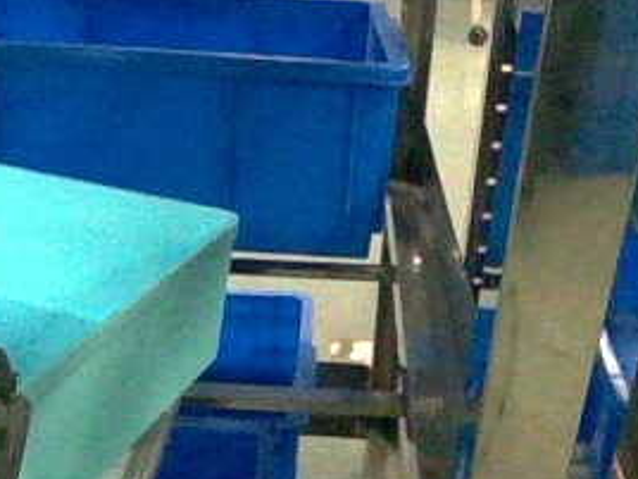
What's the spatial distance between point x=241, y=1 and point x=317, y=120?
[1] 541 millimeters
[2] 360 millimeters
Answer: 2
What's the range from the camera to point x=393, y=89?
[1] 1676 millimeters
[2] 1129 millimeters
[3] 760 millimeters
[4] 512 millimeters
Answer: 3
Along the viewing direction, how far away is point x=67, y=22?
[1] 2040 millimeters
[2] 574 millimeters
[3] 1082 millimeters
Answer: 3
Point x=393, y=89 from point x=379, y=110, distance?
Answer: 21 millimeters.
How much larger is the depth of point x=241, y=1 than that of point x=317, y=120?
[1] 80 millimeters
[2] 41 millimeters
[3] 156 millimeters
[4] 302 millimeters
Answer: 4
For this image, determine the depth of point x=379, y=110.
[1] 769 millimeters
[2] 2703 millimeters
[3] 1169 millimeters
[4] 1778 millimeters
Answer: 1
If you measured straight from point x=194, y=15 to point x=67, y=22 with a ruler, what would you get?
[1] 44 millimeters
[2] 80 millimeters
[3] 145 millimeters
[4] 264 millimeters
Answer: 3
